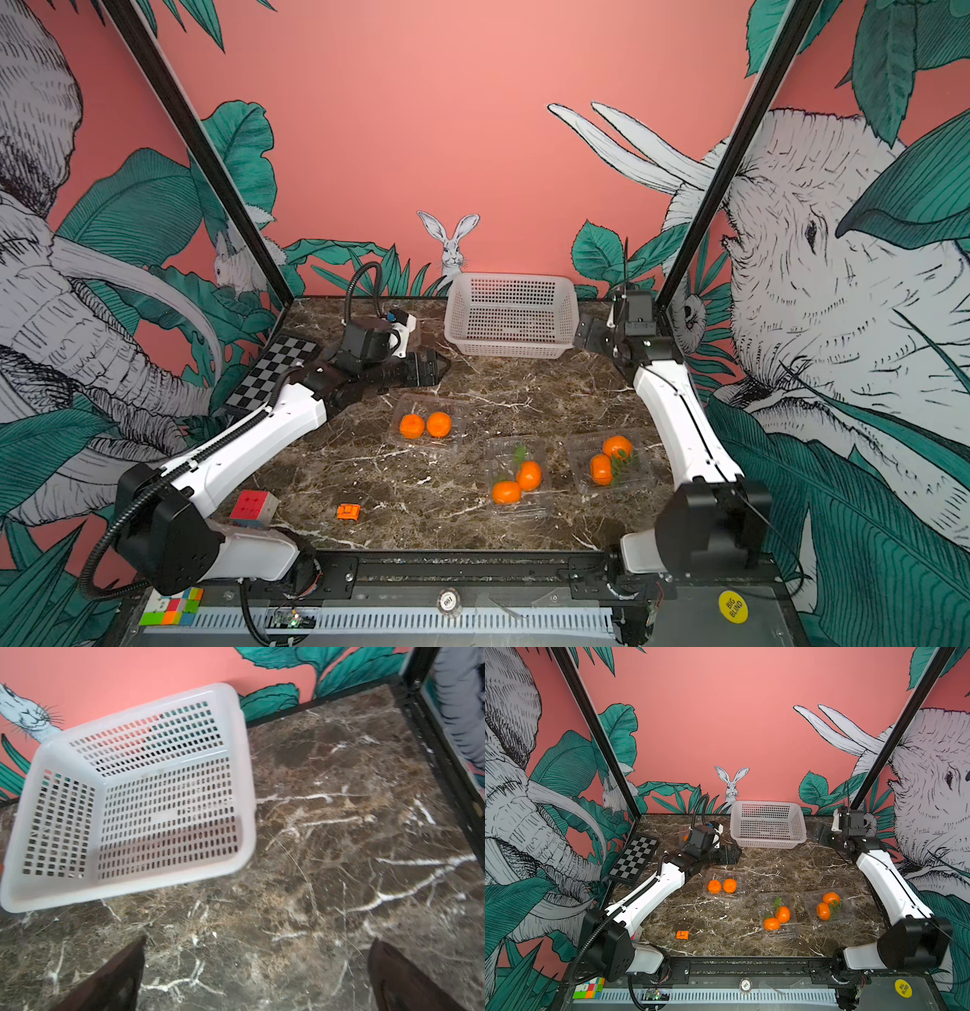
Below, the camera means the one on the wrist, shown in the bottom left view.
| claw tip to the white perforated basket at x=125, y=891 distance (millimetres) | 227 |
